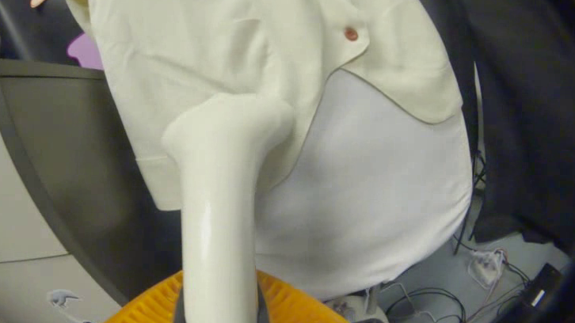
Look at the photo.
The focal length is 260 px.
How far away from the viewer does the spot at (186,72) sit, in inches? The camera is 8.9 in from the spot at (186,72).
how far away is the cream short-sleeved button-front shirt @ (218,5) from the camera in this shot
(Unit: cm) About 21.6 cm.
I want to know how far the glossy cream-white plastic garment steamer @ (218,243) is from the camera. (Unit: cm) Maybe 10.6 cm.
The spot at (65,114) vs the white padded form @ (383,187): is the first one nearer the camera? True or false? True
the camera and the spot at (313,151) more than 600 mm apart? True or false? False
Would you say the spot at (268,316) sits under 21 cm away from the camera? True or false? True
